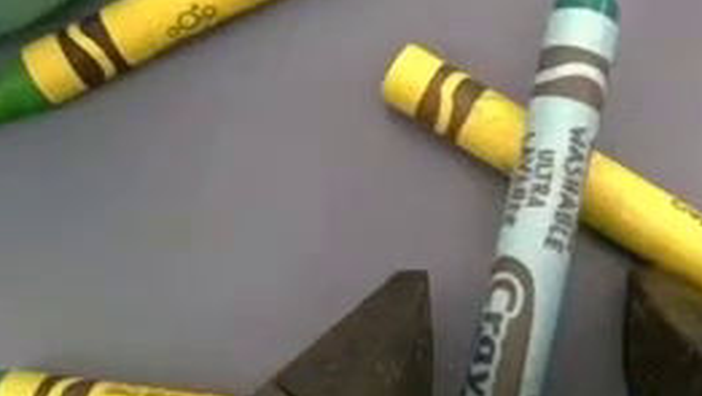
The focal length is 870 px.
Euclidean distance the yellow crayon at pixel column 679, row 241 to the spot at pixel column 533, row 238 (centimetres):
2.0
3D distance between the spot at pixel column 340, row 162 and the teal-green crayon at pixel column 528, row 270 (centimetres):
3.1
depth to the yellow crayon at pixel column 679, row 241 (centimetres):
10.4
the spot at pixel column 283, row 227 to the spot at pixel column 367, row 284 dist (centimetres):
1.3
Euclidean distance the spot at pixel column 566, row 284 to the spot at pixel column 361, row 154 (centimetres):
3.2
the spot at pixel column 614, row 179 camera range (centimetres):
10.6
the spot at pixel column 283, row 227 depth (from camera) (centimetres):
11.7
